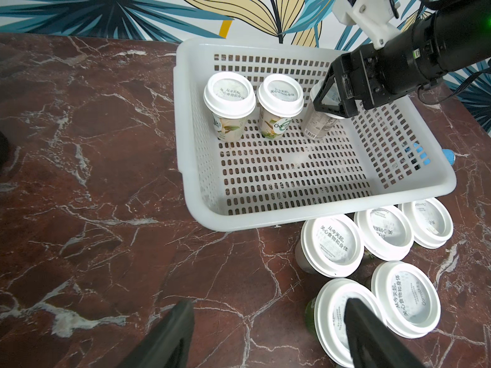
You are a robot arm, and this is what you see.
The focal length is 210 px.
**How much does the wrist need to advance for the fingertips to be even with the lid near (x=230, y=98)? Report lengths in centimetres. Number only.**
26.1

**Move the jaws to point at the lid near (x=230, y=98): how far each way? Report lengths in centimetres. Number only. Positive means right and down.**
-5.4, -5.7

**Looking at the image, how far left or right of the fingertips is the white basket near (x=255, y=182)? Report lengths in centimetres. Number only. Use signs: + is right.**
-2.0

**How far ahead of the fingertips, in the direction they point, is the white basket near (x=255, y=182)? Report lengths in centimetres. Number only.**
23.4

